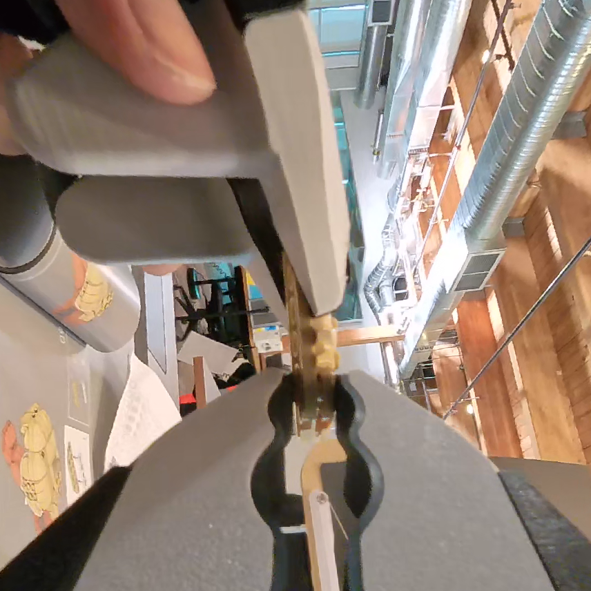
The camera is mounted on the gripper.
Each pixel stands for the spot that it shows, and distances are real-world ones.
(1) I want to know how far the spot at [216, 456] is from the spot at [341, 561]. Round it. Write numbers in words.
Solution: Twenty-one inches
(2) Estimate depth: the spot at [170, 136]. Round it. Write numbers in words.
Solution: Five inches
(3) Check: the spot at [216, 456] nearer than 2 inches to camera?
Solution: No
(4) Say the depth of the spot at [575, 504]. Round it. Write numbers in words.
Solution: Twenty-eight inches
(5) Measure the spot at [523, 531] to the spot at [170, 136], straight line. Round it. Write numbers in words.
Solution: Four inches
(6) Tell me how far into the scene the spot at [523, 531] sits, measured from the camera. Round it. Write numbers in words.
Solution: Three inches
(7) What's the depth of the spot at [217, 149] in this frame? Round it. Write numbers in words.
Solution: Five inches
